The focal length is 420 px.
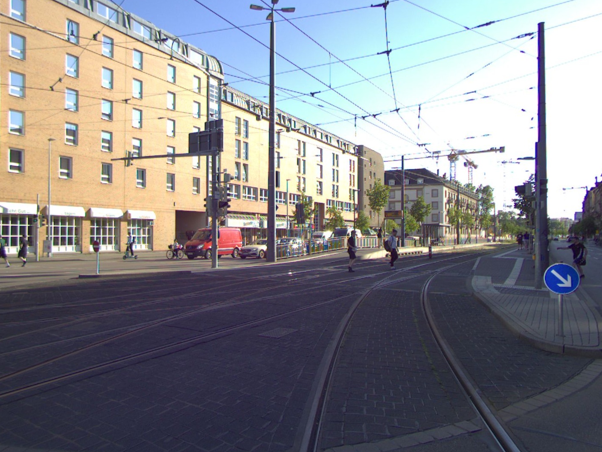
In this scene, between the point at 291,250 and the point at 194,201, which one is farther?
the point at 194,201

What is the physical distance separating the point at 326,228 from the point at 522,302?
5614 cm

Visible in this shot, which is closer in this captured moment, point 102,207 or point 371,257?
point 371,257

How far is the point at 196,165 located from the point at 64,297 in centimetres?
3866

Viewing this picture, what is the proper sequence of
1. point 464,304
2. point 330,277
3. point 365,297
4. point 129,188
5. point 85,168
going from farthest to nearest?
point 129,188, point 85,168, point 330,277, point 365,297, point 464,304

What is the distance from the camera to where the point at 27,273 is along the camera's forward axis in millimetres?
15928

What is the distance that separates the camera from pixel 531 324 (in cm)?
713

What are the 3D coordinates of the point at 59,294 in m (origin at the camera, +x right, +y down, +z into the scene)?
(-5.99, 1.64, 9.88)

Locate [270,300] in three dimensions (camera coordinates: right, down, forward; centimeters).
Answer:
(-74, 169, 988)

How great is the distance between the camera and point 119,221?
3757 centimetres

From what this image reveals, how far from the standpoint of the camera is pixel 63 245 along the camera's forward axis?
108 ft

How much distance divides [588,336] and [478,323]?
1611 millimetres

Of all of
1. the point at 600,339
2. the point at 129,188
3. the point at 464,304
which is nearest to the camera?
the point at 600,339

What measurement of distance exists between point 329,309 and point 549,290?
399cm

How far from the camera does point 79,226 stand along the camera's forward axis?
34198 millimetres

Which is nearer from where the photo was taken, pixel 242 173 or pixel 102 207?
pixel 102 207

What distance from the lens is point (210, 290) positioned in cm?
1145

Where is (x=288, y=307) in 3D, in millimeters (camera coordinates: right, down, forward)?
(-283, 1686, 9043)

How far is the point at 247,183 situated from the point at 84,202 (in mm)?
23893

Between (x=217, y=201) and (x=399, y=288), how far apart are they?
10.1 metres

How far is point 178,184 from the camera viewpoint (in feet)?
146

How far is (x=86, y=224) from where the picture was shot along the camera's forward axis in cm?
3466

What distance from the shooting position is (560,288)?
6.31 meters
